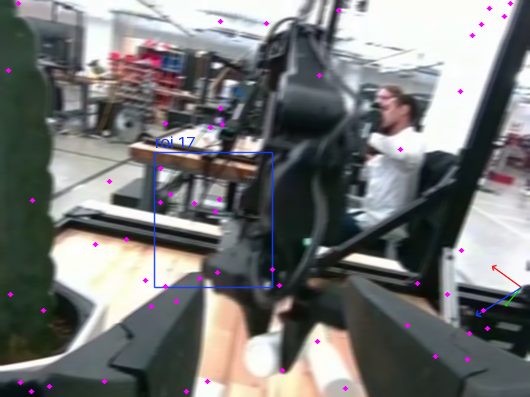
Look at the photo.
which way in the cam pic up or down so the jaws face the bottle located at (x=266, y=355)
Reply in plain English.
In the wrist camera frame, the gripper points at the bottle located at (x=266, y=355) by going down.

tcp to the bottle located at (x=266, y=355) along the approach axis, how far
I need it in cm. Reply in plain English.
In the pointing direction, the distance still to close between the jaws and the bottle located at (x=266, y=355) is 23.4cm.

